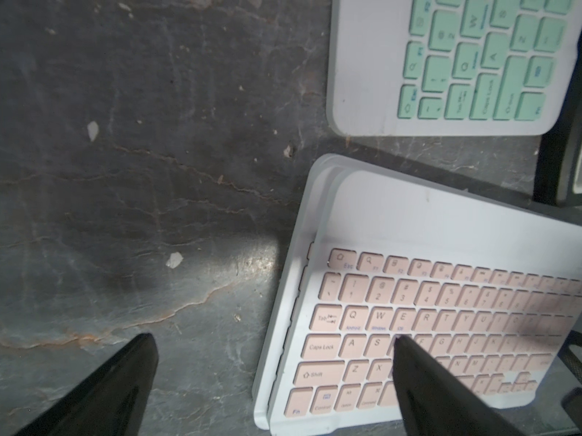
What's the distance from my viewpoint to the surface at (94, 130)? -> 8.5cm
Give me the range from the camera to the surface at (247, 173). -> 10.9cm
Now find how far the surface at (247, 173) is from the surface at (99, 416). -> 9.1cm
